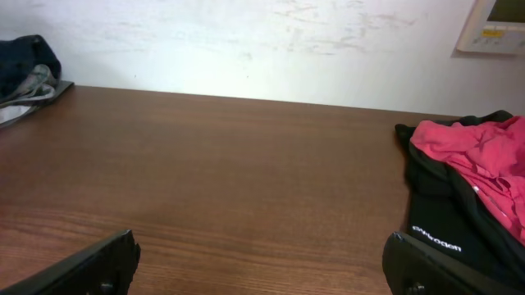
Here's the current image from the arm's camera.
Operator: Which side would I find the black garment located at (x=451, y=224) on relative to my fingers, left or right?
Robot: Going by the photo, right.
Operator: Along the approach vector, what's the offset from the TCP to the black garment located at (x=451, y=224)?
Robot: 18.1 cm in the pointing direction.
